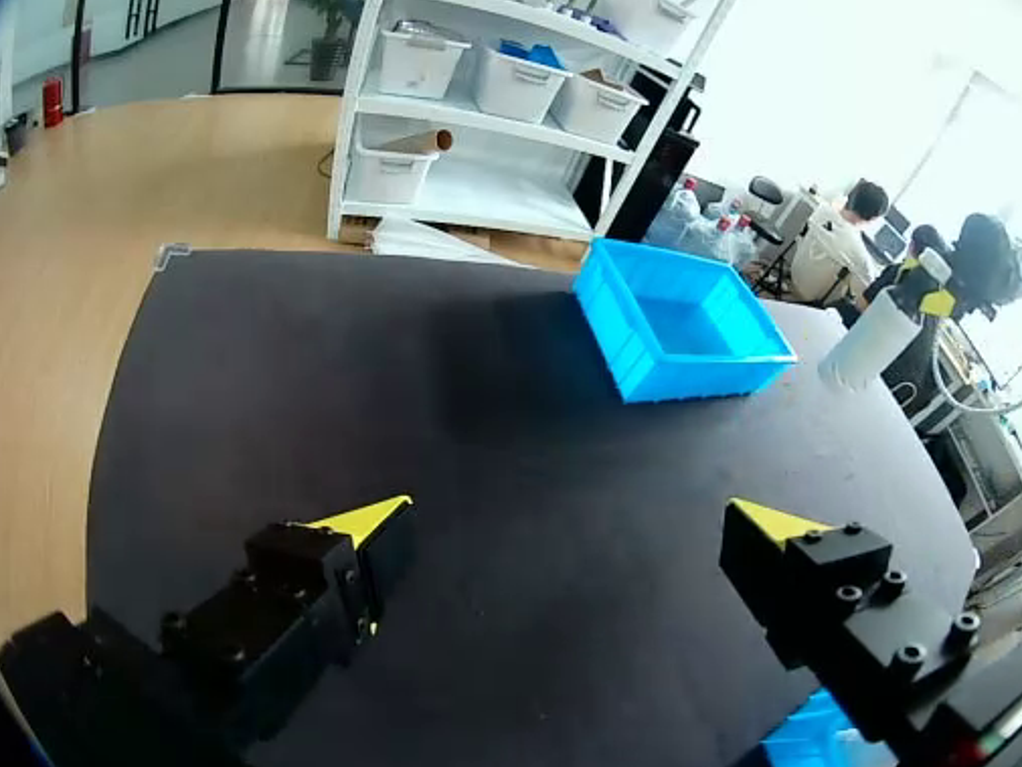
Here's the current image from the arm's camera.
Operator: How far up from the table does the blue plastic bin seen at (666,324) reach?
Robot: It's 0.072 m tall.
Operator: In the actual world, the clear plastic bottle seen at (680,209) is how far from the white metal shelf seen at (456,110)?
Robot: Roughly 1.171 m in a straight line.
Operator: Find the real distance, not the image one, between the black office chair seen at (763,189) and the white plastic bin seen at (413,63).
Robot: roughly 1.928 m
